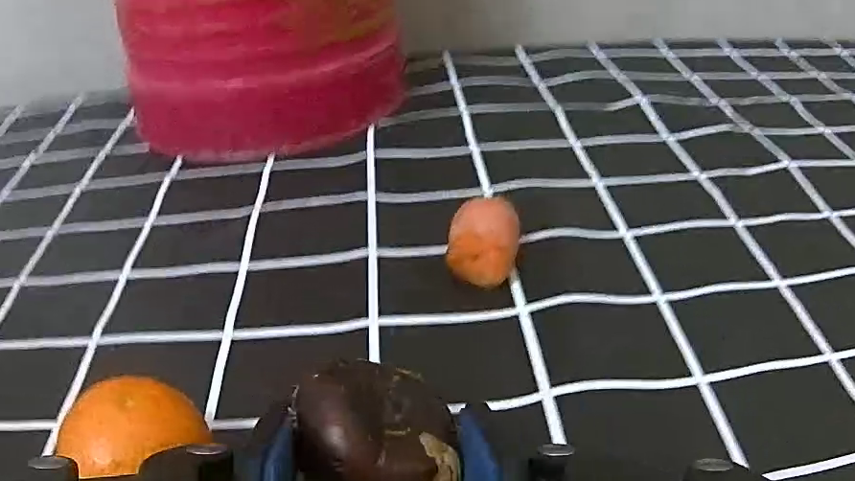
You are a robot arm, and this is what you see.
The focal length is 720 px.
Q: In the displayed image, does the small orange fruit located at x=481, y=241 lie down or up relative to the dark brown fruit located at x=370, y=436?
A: up
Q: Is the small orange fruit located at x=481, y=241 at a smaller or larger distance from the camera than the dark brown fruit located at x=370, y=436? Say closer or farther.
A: farther
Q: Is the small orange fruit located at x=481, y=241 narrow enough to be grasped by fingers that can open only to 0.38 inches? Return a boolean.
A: false
